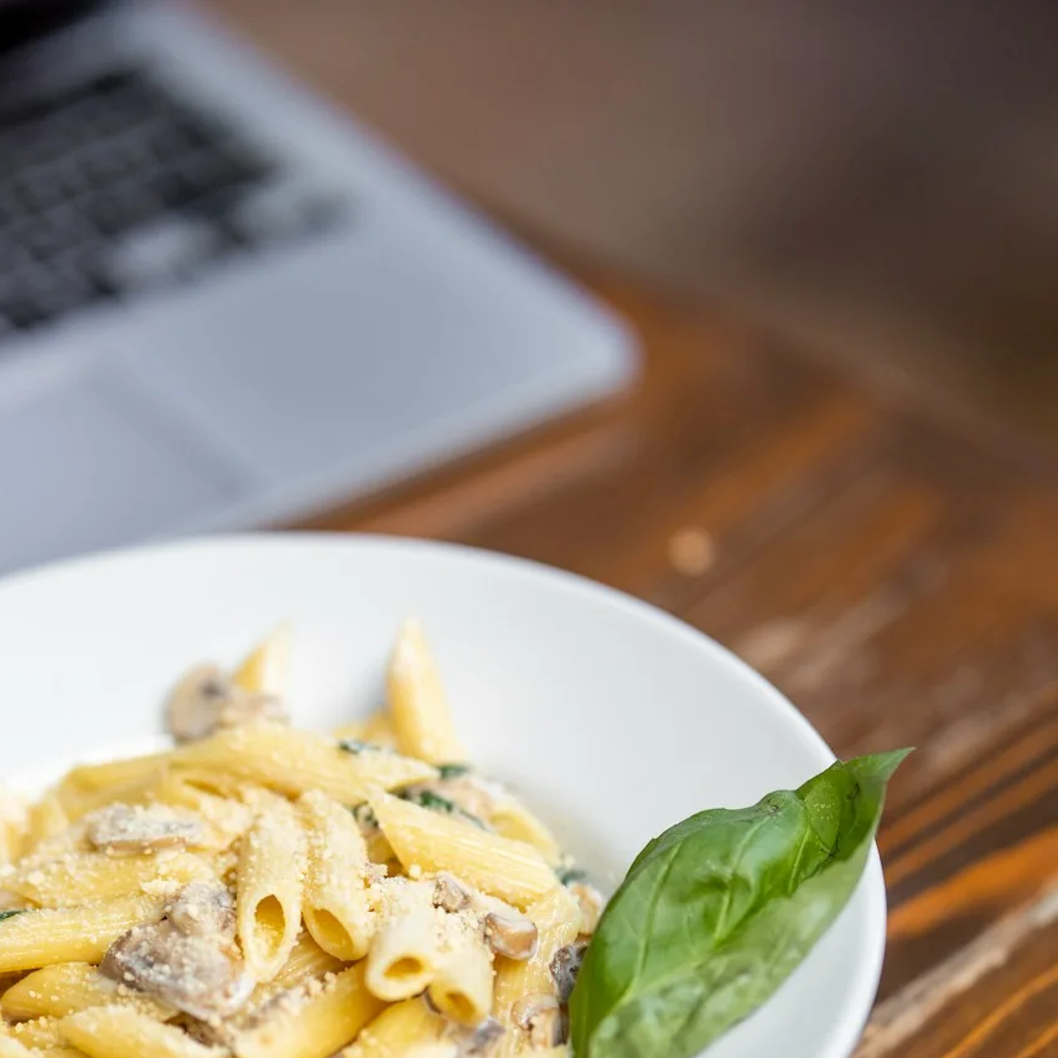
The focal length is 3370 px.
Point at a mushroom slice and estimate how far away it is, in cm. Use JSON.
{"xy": [185, 954], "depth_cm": 63.9}
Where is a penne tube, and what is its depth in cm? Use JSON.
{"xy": [299, 762], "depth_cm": 68.8}
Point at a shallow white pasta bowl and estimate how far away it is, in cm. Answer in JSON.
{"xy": [89, 698], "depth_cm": 72.9}
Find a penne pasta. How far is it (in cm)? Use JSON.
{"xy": [244, 978], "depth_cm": 64.1}
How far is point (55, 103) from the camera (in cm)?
97.6
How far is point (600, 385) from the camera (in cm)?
88.4
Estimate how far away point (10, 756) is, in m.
0.72
